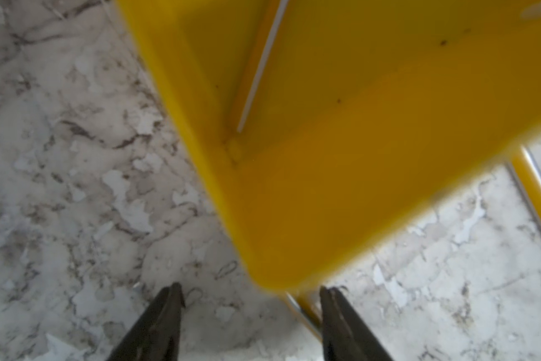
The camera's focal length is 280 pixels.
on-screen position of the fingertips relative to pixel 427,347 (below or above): above
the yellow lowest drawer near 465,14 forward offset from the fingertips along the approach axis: 0.042 m
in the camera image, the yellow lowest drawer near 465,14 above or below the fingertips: above
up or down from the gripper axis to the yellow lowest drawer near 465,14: up
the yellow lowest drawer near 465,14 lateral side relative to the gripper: right
